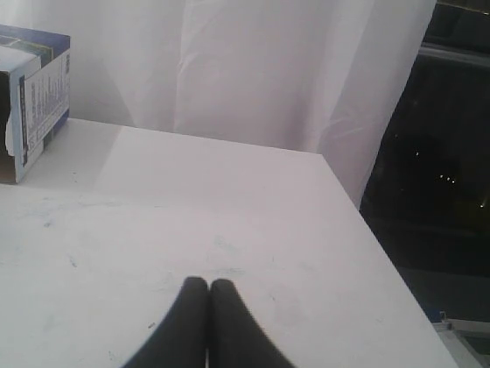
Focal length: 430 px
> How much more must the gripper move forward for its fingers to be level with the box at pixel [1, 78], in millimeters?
roughly 361 mm
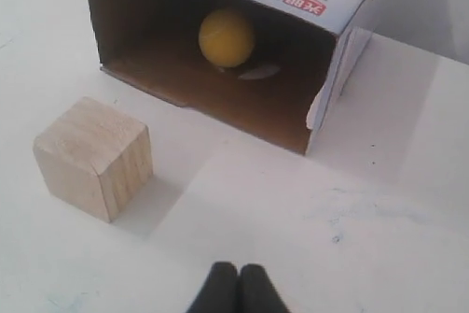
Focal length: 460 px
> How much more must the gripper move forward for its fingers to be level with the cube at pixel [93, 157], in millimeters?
roughly 216 mm
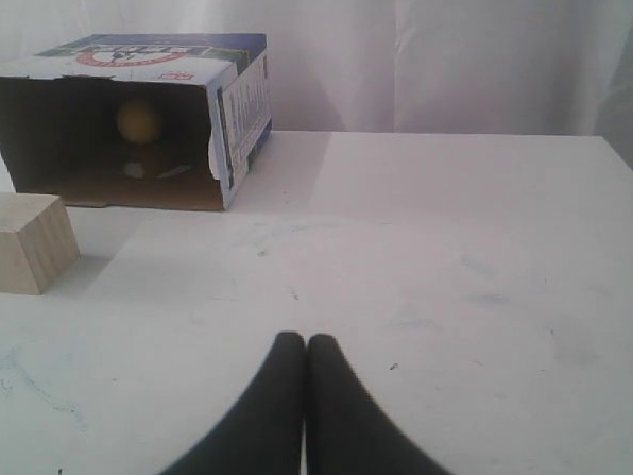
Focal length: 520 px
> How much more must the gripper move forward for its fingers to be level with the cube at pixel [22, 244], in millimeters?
roughly 280 mm
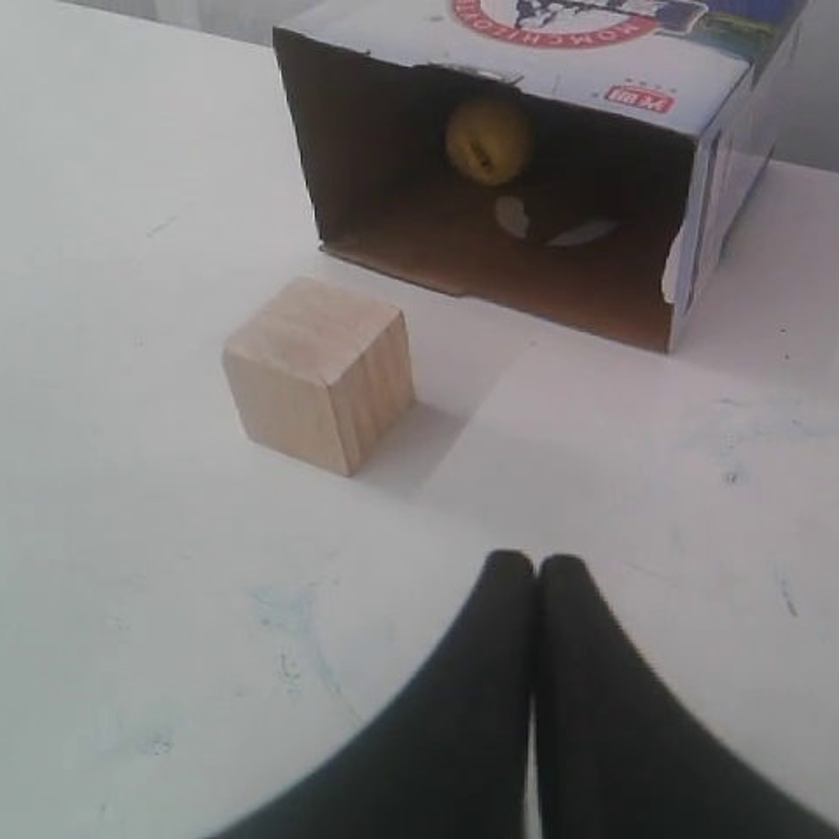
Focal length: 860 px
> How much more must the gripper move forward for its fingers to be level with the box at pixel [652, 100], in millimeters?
roughly 331 mm
